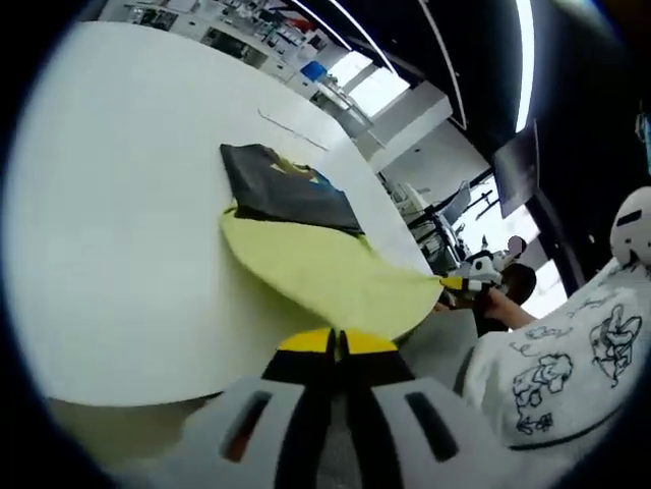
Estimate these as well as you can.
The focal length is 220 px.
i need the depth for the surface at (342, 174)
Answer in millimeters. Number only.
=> 675
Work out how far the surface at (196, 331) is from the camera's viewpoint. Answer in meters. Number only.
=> 0.150
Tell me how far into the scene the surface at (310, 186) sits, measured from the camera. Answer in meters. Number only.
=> 0.449
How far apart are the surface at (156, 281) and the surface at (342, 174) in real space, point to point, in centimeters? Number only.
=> 61.7
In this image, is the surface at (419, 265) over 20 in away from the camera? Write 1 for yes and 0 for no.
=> 1
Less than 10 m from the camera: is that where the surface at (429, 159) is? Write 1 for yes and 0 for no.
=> 1
